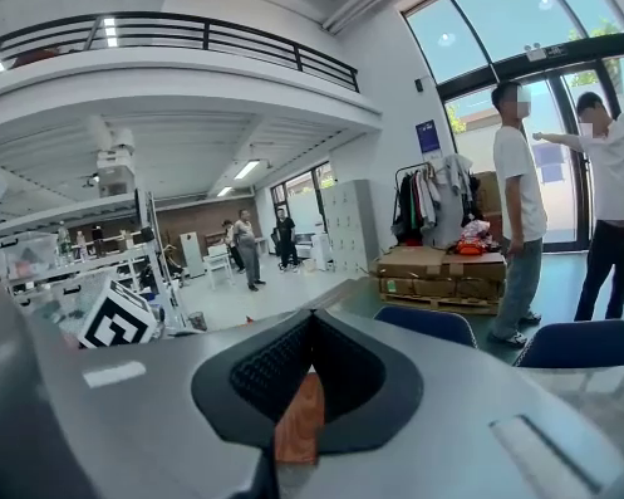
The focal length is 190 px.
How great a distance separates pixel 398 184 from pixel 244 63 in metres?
2.456

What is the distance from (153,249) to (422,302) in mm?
2321

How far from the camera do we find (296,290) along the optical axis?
3.390 m

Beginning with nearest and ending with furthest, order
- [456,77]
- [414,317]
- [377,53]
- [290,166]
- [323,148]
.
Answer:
[414,317], [456,77], [377,53], [323,148], [290,166]

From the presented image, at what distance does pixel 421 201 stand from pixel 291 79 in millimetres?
2061

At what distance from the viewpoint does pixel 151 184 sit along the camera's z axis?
336.1cm

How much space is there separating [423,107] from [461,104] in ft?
1.857

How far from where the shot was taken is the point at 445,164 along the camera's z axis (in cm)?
192.8

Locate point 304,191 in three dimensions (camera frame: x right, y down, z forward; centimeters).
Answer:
(-21.0, -155.1, 495.2)

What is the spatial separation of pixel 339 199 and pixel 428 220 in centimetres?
159.8

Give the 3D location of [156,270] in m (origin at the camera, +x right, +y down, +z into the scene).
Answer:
(-1.108, 0.188, 1.165)

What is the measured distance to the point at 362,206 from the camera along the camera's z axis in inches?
120.70

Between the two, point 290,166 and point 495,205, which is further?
point 290,166

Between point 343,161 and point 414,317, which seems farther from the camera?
point 343,161

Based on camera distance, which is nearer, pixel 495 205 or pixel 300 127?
pixel 495 205

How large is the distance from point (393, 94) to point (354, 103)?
2.590 ft

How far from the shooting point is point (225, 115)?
6.253 feet

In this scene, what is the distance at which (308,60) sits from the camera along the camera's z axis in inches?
76.88

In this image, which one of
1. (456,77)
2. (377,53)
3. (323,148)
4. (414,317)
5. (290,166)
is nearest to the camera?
(414,317)

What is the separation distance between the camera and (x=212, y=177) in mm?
4237

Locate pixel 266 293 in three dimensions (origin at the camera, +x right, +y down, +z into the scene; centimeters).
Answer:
(-84.4, 83.4, 355.5)

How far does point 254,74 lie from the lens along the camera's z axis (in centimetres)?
130.7

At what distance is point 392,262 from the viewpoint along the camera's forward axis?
1.876 metres
